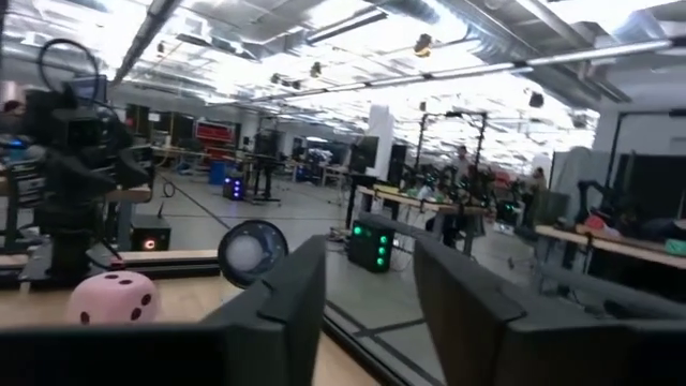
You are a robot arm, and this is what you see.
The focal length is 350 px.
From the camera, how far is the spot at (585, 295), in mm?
2961 millimeters
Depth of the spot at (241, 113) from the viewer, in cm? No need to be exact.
587 centimeters
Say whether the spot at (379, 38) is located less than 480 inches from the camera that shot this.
yep
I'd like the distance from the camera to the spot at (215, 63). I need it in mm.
5688 millimeters
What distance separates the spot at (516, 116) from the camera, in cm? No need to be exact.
534 centimeters
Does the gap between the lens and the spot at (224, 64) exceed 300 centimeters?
yep
